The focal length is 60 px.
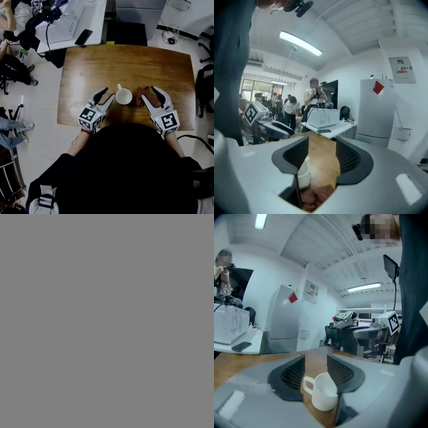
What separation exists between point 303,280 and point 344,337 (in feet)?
5.651

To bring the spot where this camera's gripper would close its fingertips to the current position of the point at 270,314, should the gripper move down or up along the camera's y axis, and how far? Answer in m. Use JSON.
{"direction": "up", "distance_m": 0.158}

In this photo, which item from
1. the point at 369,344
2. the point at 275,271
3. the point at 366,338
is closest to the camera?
the point at 366,338

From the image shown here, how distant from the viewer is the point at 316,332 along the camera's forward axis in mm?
1960

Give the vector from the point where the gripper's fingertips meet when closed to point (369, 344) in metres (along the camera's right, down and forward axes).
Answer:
(0.200, 0.037, 0.104)

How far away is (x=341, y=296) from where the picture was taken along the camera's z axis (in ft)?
10.188

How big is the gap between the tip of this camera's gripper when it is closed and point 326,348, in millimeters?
659

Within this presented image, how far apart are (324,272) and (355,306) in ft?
6.720

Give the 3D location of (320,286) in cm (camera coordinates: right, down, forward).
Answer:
(-1.7, -109.7, 186.5)

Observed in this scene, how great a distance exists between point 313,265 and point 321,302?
1234mm

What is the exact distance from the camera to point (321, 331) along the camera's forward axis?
214.6 centimetres

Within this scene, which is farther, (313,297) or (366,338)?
(313,297)

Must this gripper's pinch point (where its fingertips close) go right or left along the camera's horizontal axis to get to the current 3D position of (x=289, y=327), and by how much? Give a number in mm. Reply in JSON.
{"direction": "left", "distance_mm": 542}

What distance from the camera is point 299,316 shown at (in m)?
1.152

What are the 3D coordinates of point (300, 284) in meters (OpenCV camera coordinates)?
(-0.544, -1.012, 1.554)

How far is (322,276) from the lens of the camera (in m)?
1.897

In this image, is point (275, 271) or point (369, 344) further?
point (275, 271)

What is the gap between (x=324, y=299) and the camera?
2086mm

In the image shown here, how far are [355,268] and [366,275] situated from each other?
1.353 ft

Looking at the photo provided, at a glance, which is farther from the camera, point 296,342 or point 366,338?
point 296,342

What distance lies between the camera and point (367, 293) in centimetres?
229.0

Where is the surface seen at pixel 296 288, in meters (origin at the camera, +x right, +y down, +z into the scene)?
(-0.638, -0.886, 1.498)

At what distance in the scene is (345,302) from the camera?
2.998 metres

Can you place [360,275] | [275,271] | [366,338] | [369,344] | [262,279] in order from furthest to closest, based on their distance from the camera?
[360,275] → [275,271] → [262,279] → [369,344] → [366,338]

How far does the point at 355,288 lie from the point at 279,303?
2.285 meters

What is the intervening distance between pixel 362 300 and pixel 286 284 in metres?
2.923

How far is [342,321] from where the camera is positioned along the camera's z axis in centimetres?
90.5
